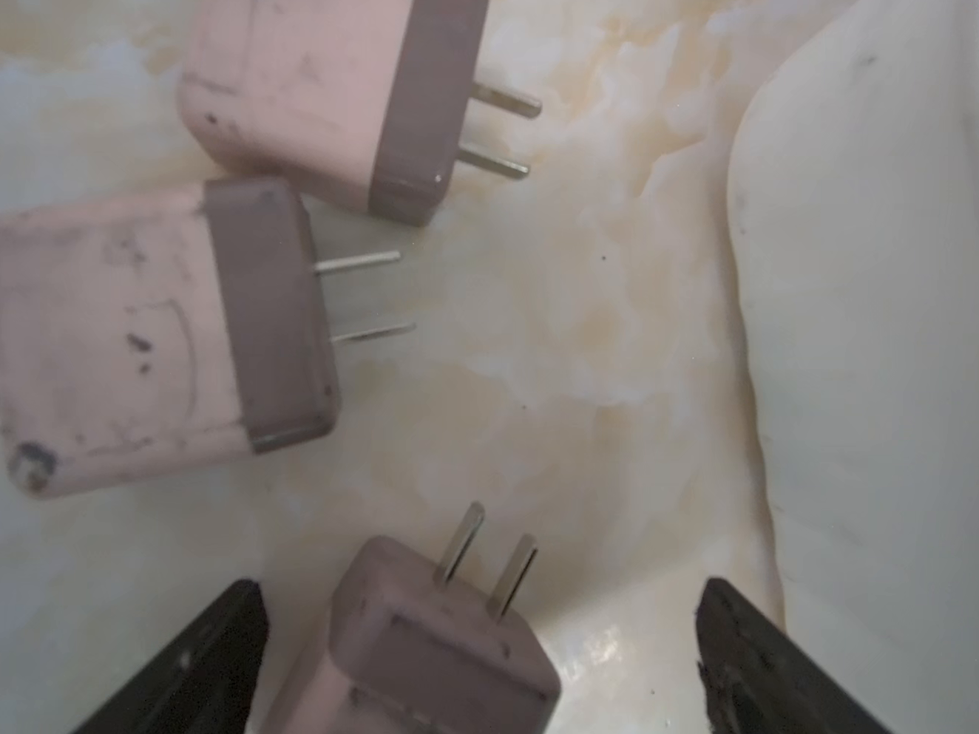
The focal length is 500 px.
The off-center distance of the plug @ <161, 341> from the gripper centerline is 0.05 m left.
In tool coordinates, the vertical delta from the gripper's pointing axis to the plug @ <161, 341> is 0.05 m up.
